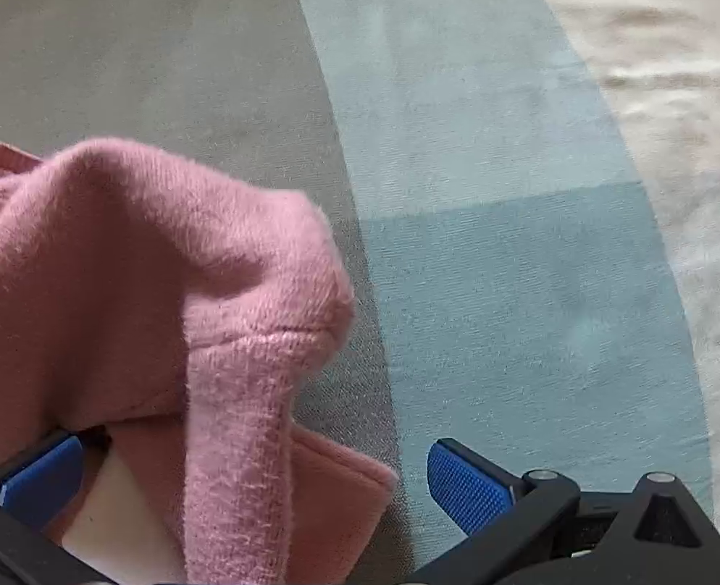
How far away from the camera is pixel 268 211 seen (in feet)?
0.441

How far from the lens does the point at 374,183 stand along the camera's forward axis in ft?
0.864

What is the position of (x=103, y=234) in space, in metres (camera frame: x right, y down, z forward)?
(-0.072, -0.017, 0.140)

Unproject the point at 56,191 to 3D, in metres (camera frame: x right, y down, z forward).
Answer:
(-0.083, -0.029, 0.131)

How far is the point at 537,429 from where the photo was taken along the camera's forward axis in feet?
0.783

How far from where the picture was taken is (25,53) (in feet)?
0.879

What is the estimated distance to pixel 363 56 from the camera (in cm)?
28.6

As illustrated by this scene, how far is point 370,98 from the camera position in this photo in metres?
0.278

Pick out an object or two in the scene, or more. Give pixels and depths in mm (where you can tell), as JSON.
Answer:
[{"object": "striped bedspread", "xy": [457, 107], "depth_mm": 283}, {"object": "pink sleeve", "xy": [240, 434]}]

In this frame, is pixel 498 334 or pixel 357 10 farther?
pixel 357 10

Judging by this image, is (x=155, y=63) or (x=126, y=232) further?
(x=155, y=63)

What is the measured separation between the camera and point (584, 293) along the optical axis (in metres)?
0.259

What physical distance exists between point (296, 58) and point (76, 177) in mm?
184

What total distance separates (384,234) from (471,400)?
0.087m

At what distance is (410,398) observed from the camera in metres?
0.236

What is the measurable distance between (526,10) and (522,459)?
0.276 metres

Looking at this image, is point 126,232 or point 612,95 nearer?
point 126,232

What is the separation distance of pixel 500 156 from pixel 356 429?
0.521ft
